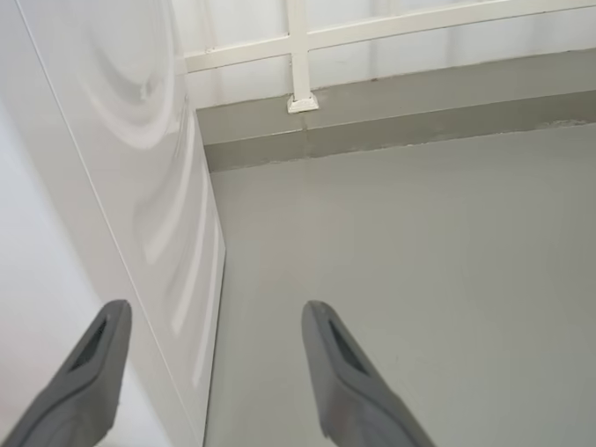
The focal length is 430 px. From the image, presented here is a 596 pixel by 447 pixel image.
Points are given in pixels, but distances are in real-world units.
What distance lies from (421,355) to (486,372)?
0.080 m

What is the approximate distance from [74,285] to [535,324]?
0.641m

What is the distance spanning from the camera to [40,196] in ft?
0.752

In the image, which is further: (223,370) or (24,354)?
(223,370)

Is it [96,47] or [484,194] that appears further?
[484,194]

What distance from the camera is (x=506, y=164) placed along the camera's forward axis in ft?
3.477

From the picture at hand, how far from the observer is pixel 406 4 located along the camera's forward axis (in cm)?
122.9

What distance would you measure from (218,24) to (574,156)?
2.918 ft

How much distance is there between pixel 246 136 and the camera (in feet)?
3.717

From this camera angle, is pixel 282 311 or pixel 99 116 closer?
pixel 99 116

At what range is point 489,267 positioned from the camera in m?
0.783

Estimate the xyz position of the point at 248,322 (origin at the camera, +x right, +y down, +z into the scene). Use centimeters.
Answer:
(-8.1, 16.4, 70.3)

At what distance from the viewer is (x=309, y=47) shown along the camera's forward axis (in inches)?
46.97

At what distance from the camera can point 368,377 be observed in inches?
3.39

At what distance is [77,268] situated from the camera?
260 millimetres

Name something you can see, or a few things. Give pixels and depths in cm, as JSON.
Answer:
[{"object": "white railing", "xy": [295, 16], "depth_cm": 114.3}]

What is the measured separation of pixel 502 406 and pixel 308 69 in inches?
37.38

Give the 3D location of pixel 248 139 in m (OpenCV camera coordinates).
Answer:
(-0.129, -0.213, 1.131)
